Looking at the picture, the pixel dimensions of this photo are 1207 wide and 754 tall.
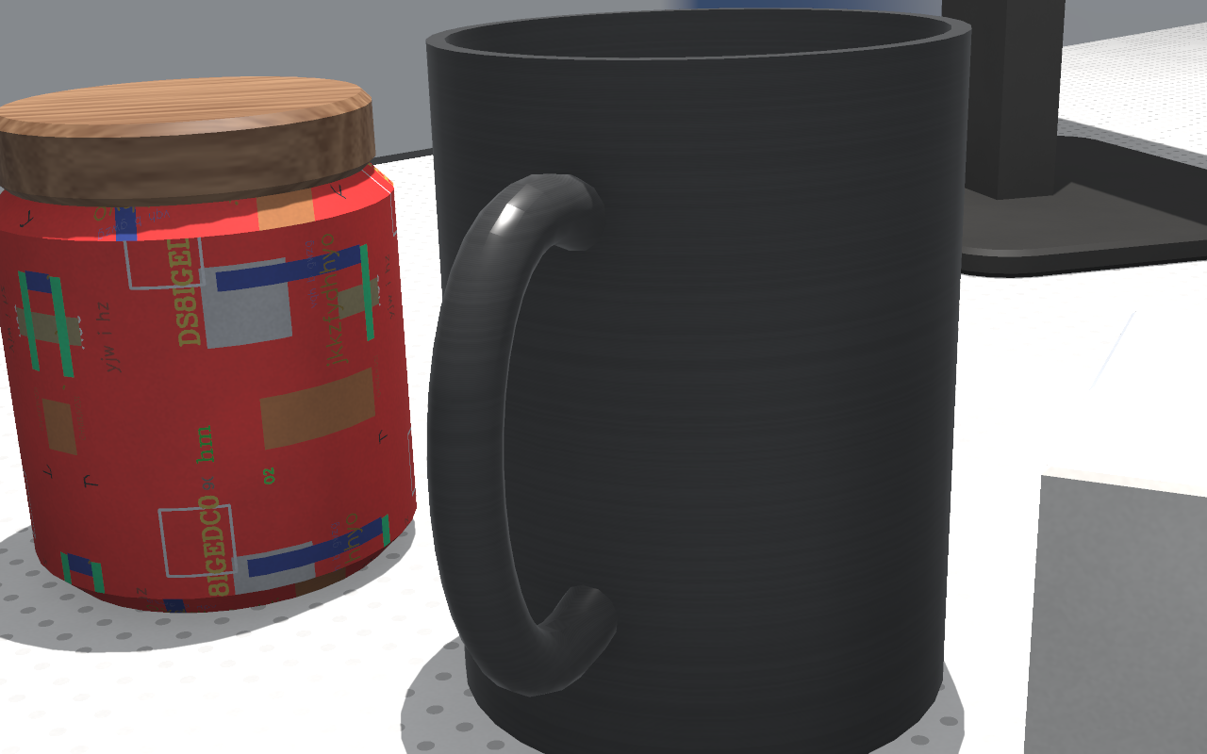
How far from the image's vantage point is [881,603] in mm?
239

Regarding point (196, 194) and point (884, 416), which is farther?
point (196, 194)

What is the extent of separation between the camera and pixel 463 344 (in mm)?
190

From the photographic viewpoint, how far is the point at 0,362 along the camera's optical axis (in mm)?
469

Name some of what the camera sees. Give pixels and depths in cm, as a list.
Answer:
- mug [698,372]: 21.8 cm

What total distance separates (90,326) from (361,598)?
0.246 ft

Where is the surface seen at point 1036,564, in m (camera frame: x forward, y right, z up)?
(0.165, 0.047, -0.020)

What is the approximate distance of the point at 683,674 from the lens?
0.233 meters

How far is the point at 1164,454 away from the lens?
0.165 meters

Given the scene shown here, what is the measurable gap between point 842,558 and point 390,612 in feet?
0.344

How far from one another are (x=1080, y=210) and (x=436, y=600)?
1.225ft

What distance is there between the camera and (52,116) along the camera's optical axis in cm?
28.3

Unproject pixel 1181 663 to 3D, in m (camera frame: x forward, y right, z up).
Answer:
(0.162, 0.061, -0.030)

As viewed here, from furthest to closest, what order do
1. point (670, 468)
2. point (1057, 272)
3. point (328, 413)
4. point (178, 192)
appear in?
point (1057, 272) → point (328, 413) → point (178, 192) → point (670, 468)

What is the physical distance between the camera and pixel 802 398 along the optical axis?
22.1 centimetres

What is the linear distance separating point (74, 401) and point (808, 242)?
148 mm

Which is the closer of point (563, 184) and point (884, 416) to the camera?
point (563, 184)

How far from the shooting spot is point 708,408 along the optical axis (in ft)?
0.720
